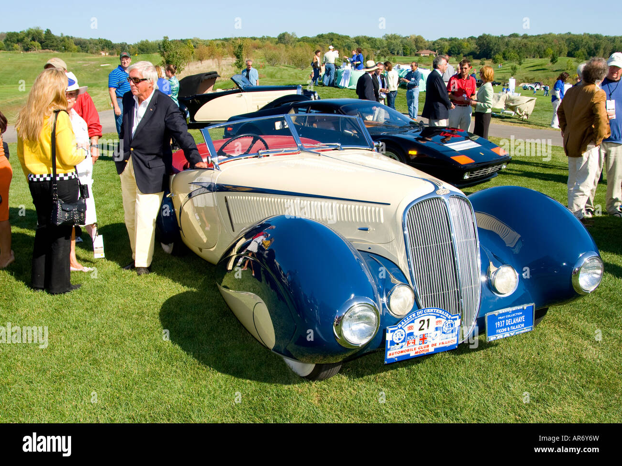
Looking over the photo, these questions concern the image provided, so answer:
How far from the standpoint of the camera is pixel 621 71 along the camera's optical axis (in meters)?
6.48

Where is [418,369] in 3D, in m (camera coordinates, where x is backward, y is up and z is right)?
(-3.38, -1.00, 0.78)

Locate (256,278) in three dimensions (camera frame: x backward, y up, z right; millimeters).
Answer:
(-3000, -296, -352)

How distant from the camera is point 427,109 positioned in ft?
31.9

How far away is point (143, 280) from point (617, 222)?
634cm

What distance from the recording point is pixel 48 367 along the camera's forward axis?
11.2ft

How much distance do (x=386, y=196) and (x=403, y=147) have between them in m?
5.17

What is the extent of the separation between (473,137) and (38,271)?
7385 millimetres

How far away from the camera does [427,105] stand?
9720mm

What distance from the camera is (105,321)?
13.3ft

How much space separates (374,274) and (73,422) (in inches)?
82.9

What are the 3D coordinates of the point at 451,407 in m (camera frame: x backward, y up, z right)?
(-2.98, -1.12, 0.90)

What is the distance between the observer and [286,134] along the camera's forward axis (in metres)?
4.68

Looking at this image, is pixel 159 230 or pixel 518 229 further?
pixel 159 230

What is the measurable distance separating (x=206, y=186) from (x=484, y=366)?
9.48 feet

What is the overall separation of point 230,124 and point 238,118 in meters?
5.71

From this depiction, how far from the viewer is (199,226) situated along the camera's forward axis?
4687mm

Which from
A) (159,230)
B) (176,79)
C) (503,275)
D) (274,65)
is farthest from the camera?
(274,65)

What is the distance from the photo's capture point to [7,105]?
765 inches

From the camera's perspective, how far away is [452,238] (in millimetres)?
3233

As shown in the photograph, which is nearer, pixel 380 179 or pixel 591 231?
pixel 380 179
